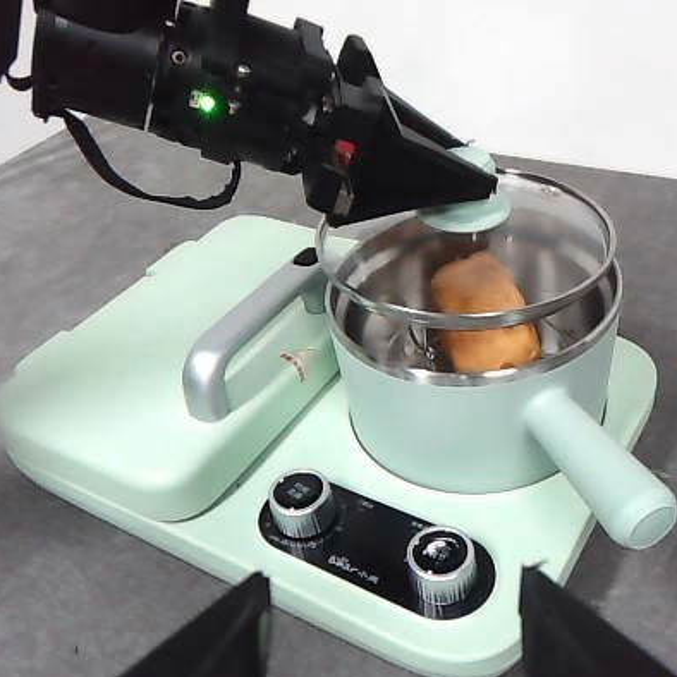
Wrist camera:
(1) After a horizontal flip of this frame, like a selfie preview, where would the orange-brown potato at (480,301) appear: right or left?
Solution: left
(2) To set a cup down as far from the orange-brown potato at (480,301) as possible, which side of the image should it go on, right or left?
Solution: left
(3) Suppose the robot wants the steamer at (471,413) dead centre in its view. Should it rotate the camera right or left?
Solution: right
